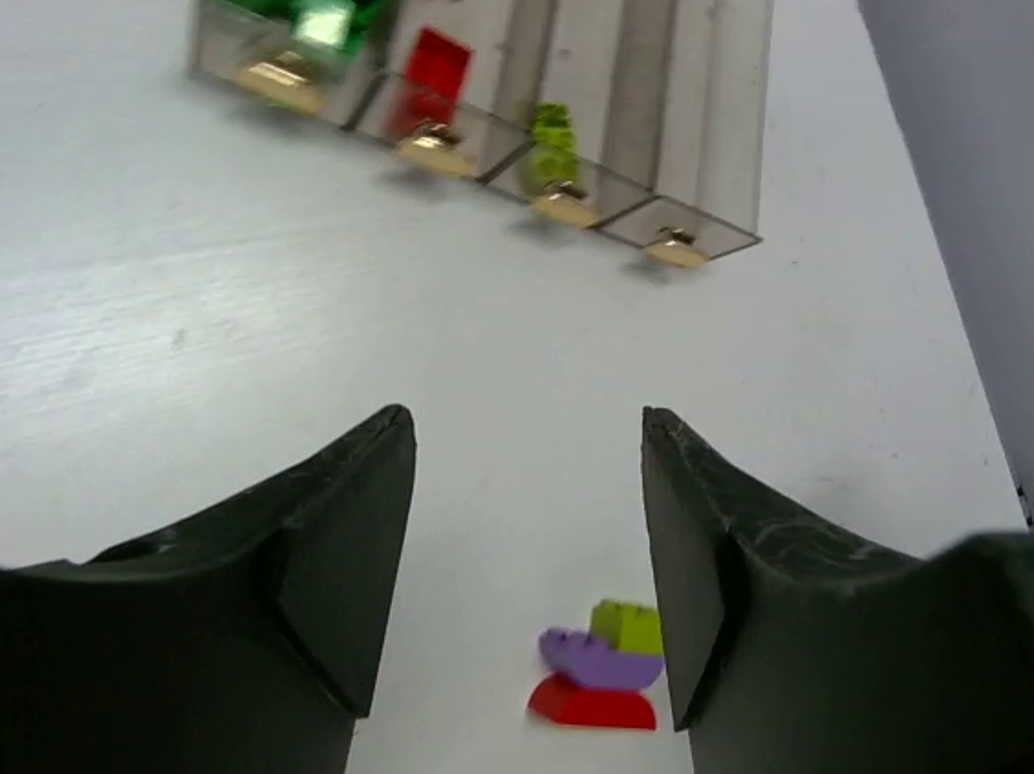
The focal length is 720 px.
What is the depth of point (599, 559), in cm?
41.7
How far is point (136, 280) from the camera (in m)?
0.32
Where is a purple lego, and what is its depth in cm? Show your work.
Location: (579, 655)
Opposite edges: (539, 643), (651, 682)
Size in the image = √((651 - 539)² + (682 - 643)²) = 119 px
Actual size ≈ 6.4 cm
Depth = focal length · actual size / size in the image = 720 · 6.4 / 119 = 38.7 cm
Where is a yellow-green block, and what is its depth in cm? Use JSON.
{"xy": [628, 626], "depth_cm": 38.5}
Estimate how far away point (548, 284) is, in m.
0.43
